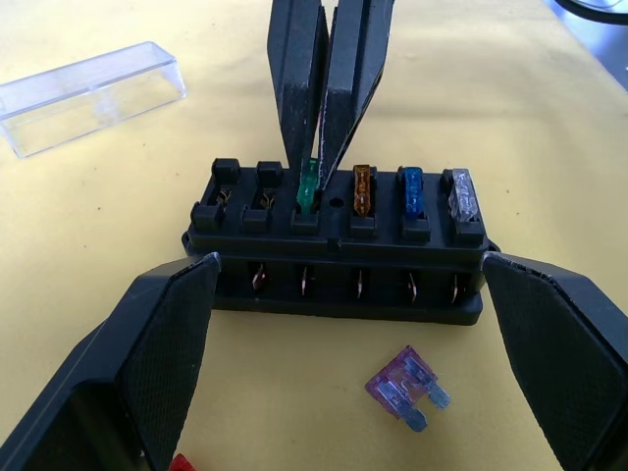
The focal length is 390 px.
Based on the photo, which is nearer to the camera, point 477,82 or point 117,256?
point 117,256

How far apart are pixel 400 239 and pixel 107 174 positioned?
0.145 m

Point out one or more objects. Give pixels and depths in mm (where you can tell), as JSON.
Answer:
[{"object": "black fuse box", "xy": [334, 280], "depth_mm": 124}, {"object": "purple fuse", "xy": [405, 388], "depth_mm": 111}, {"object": "clear cover", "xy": [88, 94]}]

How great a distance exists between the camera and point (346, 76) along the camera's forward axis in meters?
0.109

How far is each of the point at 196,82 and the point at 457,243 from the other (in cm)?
19.3

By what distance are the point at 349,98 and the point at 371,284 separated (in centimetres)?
5.6

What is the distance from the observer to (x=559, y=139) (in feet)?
0.598

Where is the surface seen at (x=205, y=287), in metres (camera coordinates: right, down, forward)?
(-0.027, 0.013, 0.095)

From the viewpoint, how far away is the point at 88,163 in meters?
0.190

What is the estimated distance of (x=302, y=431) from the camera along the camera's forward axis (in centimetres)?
10.7

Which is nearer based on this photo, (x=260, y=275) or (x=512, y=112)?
(x=260, y=275)

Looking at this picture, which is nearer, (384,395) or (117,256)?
(384,395)

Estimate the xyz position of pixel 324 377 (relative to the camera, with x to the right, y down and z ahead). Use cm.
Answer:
(0.3, 4.3, 11.7)

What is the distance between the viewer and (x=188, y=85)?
23.4 centimetres

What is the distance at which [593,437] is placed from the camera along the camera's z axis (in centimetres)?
6.1

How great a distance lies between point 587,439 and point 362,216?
7.3 centimetres

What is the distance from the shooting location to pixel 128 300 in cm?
7.0

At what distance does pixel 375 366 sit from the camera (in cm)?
11.8
